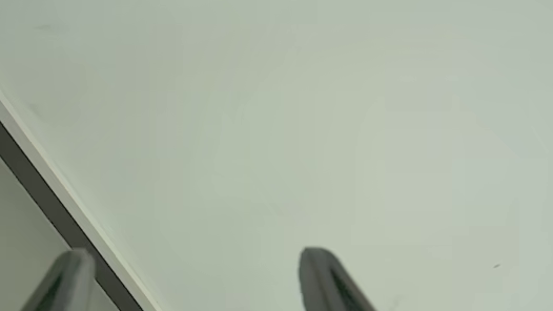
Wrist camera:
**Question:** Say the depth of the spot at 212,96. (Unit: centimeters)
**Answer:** Roughly 71.8 centimeters

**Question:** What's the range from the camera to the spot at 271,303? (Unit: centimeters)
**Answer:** Roughly 86.5 centimeters

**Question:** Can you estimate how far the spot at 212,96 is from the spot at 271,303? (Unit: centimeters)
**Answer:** Roughly 37.2 centimeters

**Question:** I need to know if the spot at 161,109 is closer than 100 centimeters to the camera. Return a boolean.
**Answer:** True

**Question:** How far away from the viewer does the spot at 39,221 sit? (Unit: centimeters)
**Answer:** Roughly 77.2 centimeters

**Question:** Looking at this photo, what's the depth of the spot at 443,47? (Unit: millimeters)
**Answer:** Roughly 698 millimeters

